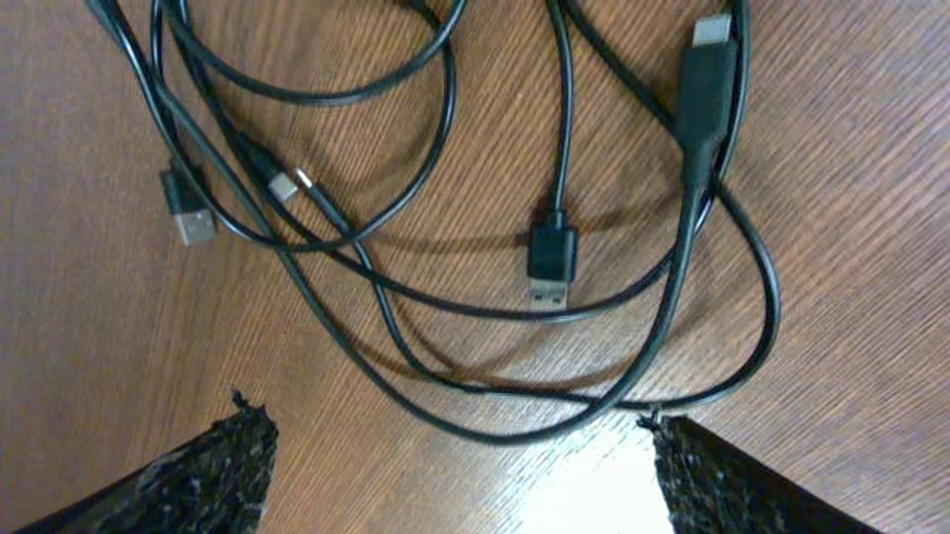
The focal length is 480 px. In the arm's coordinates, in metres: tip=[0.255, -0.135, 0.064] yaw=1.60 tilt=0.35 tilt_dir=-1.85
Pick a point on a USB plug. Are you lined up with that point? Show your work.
USB plug: pixel (552, 270)
Spot straight below the gripper: (540, 306)
Gap right in the picture ≈ 0.003 m
Gap up in the picture ≈ 0.014 m
Picture right, in the arm's axes = (cos(yaw), sin(yaw)) = (cos(1.60), sin(1.60)) = (-0.029, 1.000)
Picture up, in the arm's axes = (-sin(yaw), cos(yaw)) = (-1.000, -0.029)
Move = gap right × picture right + gap up × picture up = 0.003 × (-0.029, 1.000) + 0.014 × (-1.000, -0.029) = (-0.014, 0.003) m
Target = tip + move = (0.255, -0.135) + (-0.014, 0.003) = (0.241, -0.132) m
Distance to move = √((-0.014)² + 0.003²) = 0.014 m
Lined up (within 0.02 m)? 0.014 < 0.02, so yes
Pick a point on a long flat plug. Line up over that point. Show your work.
Long flat plug: pixel (710, 82)
Spot straight below the gripper: (540, 306)
Gap right in the picture ≈ 0.039 m
Gap up in the picture ≈ 0.067 m
Picture right, in the arm's axes = (cos(yaw), sin(yaw)) = (cos(1.60), sin(1.60)) = (-0.029, 1.000)
Picture up, in the arm's axes = (-sin(yaw), cos(yaw)) = (-1.000, -0.029)
Move = gap right × picture right + gap up × picture up = 0.039 × (-0.029, 1.000) + 0.067 × (-1.000, -0.029) = (-0.068, 0.037) m
Target = tip + move = (0.255, -0.135) + (-0.068, 0.037) = (0.187, -0.098) m
Distance to move = √((-0.068)² + 0.037²) = 0.077 m
Lined up before moving (within 0.02 m)? 0.077 ≥ 0.02, so no
